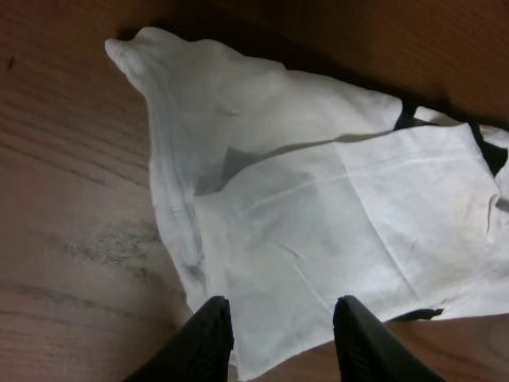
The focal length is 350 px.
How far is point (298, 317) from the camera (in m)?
0.207
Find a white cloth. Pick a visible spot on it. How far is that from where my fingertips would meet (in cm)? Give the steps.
Where the fingertips would meet: at (280, 313), depth ≈ 9.5 cm
White cloth: at (319, 207), depth ≈ 19.2 cm
Forward = object depth − fingertip depth = 19.2 − 9.5 = 9.7 cm
Right of the fingertips ≈ 2.1 cm
Down from the fingertips ≈ -2.5 cm
Straight-line distance = √(forward² + right² + down²) = √(9.7² + 2.1² + (-2.5)²) = 10.2 cm
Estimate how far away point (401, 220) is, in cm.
21.3
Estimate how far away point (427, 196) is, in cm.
21.2
